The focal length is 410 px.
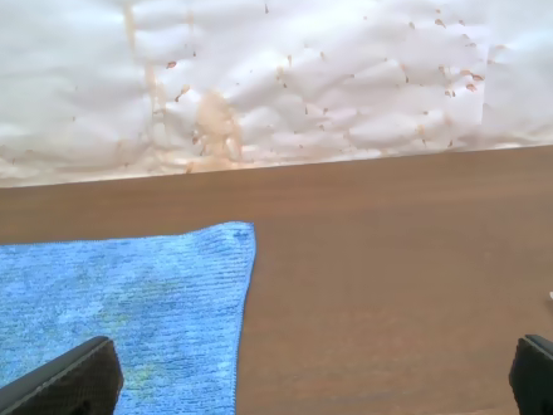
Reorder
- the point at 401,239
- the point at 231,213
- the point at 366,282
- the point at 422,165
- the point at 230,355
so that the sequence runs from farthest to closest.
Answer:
1. the point at 422,165
2. the point at 231,213
3. the point at 401,239
4. the point at 366,282
5. the point at 230,355

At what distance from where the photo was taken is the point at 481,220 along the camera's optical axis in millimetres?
434

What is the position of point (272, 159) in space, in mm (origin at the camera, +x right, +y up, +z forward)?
(-6, 73, 623)

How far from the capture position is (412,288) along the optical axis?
35.3cm

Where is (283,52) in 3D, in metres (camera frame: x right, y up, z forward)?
(0.010, 0.211, 0.556)

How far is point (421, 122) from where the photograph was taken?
1.919 ft

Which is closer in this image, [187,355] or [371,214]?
[187,355]

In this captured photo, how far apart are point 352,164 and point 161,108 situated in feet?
0.945

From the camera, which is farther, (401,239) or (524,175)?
(524,175)

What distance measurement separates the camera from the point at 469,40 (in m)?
0.533

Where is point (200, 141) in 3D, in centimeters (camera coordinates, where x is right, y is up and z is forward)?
(-11.2, 9.8, 61.7)

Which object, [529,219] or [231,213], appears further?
[231,213]

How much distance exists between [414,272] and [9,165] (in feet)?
2.020

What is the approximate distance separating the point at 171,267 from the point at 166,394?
0.492ft

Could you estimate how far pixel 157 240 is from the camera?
0.463m

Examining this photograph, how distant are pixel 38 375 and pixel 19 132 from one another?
652 mm

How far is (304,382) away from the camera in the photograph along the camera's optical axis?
28.3 centimetres

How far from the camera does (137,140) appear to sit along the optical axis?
621 mm

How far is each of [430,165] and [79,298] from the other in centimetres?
46.2

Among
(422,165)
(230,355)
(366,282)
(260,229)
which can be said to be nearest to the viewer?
(230,355)

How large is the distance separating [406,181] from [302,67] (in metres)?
0.212

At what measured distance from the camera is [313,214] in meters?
0.485

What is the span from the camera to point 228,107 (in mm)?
593
